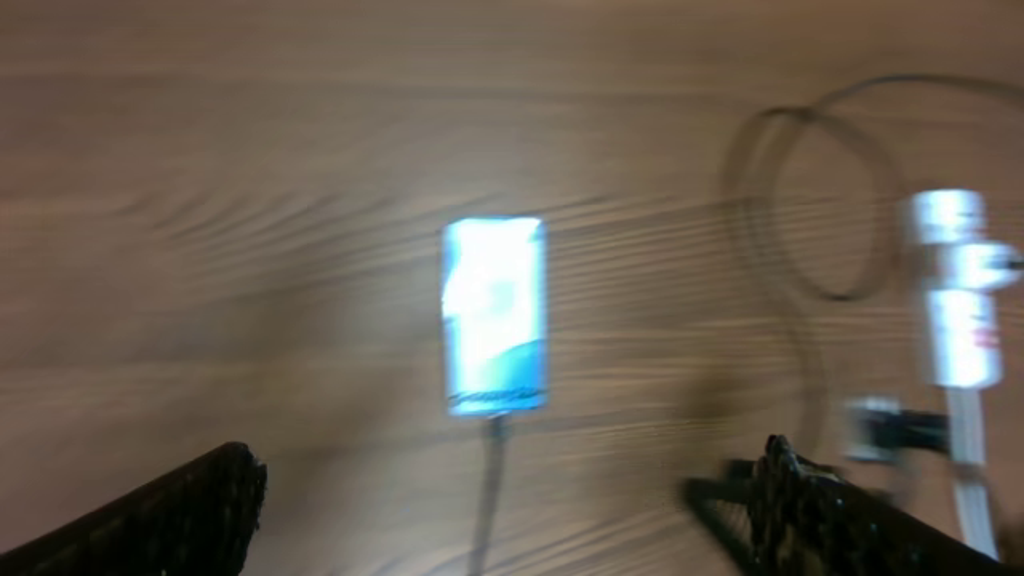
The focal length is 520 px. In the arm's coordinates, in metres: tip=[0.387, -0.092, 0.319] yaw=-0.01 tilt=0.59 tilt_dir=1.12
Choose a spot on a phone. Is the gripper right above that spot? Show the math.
Phone: at (492, 255)
Where the gripper would land: (396, 359)
Gap right in the image: about 0.073 m
Gap up in the image: about 0.085 m
Image right, in the arm's axes = (cos(yaw), sin(yaw)) = (cos(-0.01), sin(-0.01)) = (1.000, -0.010)
Image up, in the arm's axes = (-sin(yaw), cos(yaw)) = (0.010, 1.000)
Move = gap right * image right + gap up * image up = 0.073 * (1.000, -0.010) + 0.085 * (0.010, 1.000) = (0.074, 0.084) m
Target = tip + move = (0.387, -0.092) + (0.074, 0.084) = (0.461, -0.008) m
Length of the move = sqrt(0.074^2 + 0.084^2) = 0.112 m
Lined up (within 0.02 m)? 0.112 >= 0.02, so no
